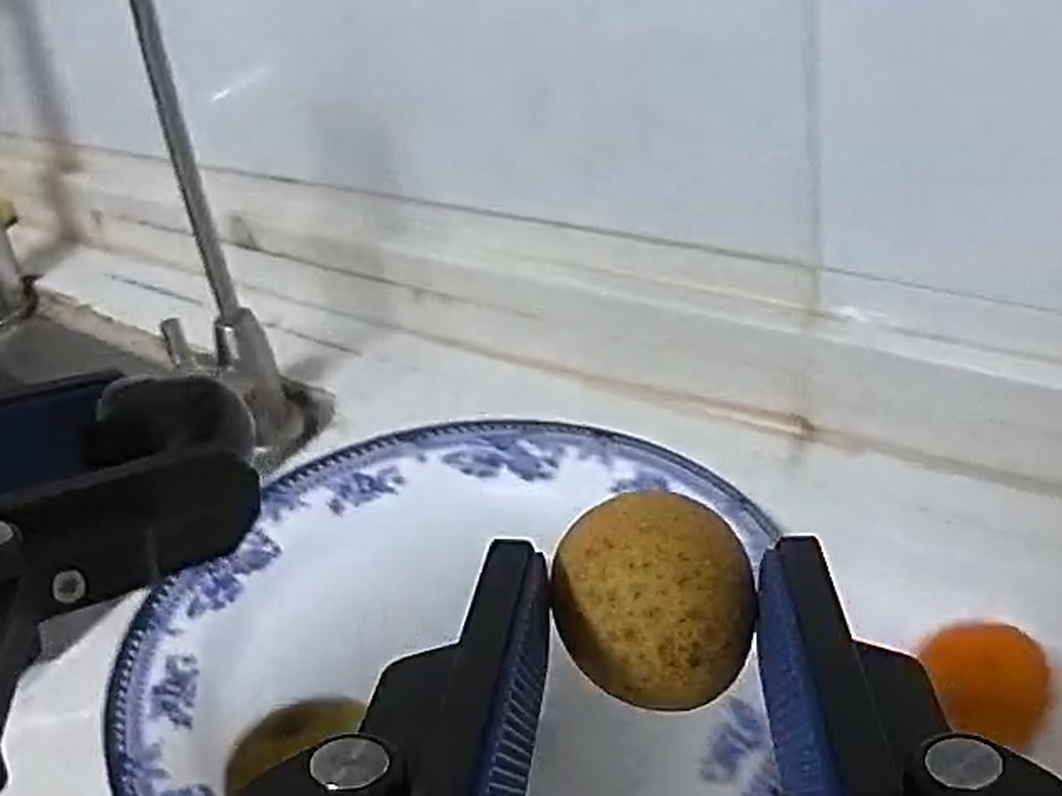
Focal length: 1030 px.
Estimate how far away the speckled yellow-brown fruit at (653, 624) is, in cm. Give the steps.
Physical span: about 2.6 cm
Opposite edges: (653, 491), (653, 708)
Span in the image = 708 - 491 = 217 px
Depth = focal length * physical span / span in the image = 1030 * 2.6 / 217 = 12.3 cm
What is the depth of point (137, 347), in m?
0.494
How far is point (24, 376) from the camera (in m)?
0.490
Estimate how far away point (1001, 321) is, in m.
0.333
